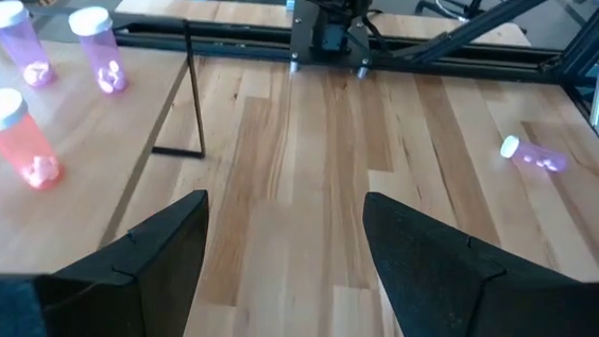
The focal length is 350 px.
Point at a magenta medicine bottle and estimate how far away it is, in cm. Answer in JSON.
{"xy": [5, 14], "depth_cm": 24.3}
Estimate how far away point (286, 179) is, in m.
0.41
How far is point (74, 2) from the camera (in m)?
2.35
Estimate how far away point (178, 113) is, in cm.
47.8
